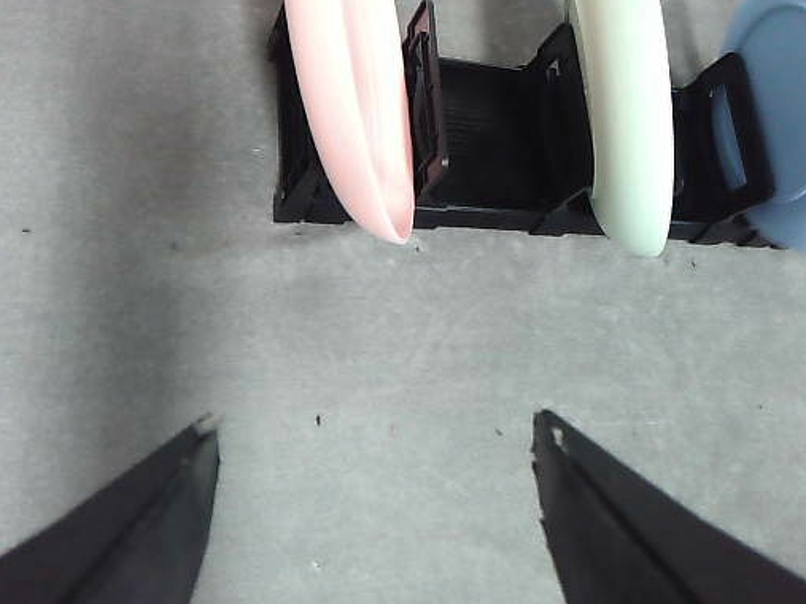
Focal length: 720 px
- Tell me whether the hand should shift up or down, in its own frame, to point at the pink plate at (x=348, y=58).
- Up.
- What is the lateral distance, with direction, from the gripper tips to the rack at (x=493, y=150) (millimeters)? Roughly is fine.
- Right: 74 mm.
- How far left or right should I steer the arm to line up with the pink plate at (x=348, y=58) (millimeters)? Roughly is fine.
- Left: 12 mm.
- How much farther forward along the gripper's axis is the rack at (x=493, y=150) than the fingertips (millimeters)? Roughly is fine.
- Roughly 362 mm.
